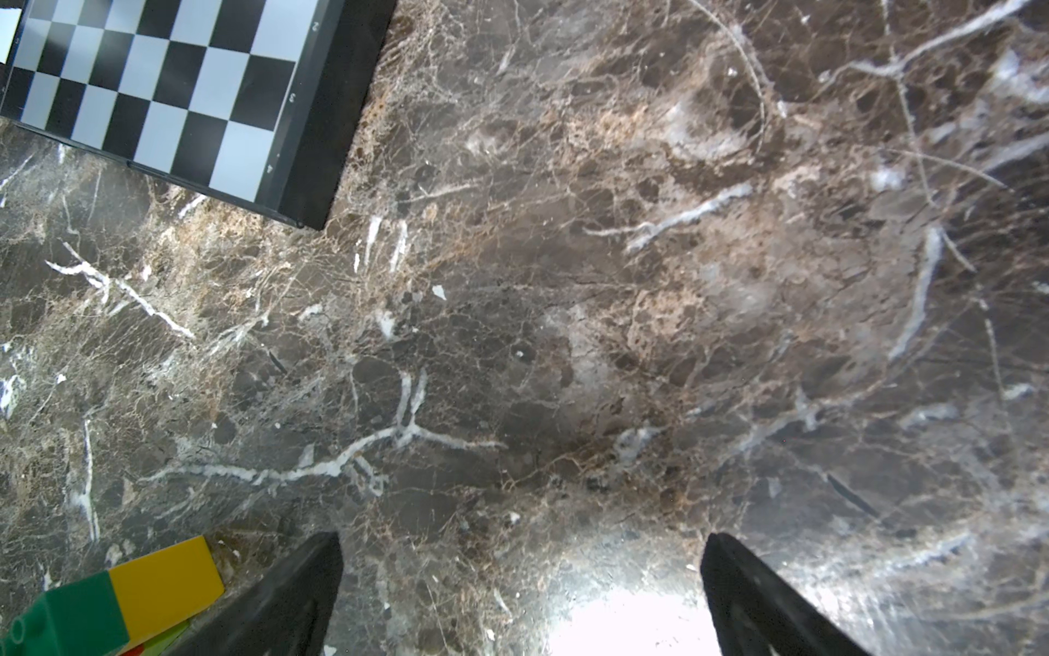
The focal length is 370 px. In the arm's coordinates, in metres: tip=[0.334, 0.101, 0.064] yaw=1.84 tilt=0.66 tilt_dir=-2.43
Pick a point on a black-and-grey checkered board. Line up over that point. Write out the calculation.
Black-and-grey checkered board: at (170, 96)
Where the gripper would land: (565, 491)
Error right in the picture ≈ -0.202 m
Error up in the picture ≈ 0.178 m
Picture right, in the arm's axes = (cos(yaw), sin(yaw)) = (cos(1.84), sin(1.84)) = (-0.266, 0.964)
Picture up, in the arm's axes = (-sin(yaw), cos(yaw)) = (-0.964, -0.266)
Move = error right · picture right + error up · picture up = -0.202 · (-0.266, 0.964) + 0.178 · (-0.964, -0.266) = (-0.118, -0.242) m
New position = tip + move = (0.334, 0.101) + (-0.118, -0.242) = (0.216, -0.141) m
Length of the move = √((-0.118)² + (-0.242)²) = 0.269 m
Lined up already (within 0.02 m)? 0.269 ≥ 0.02, so no
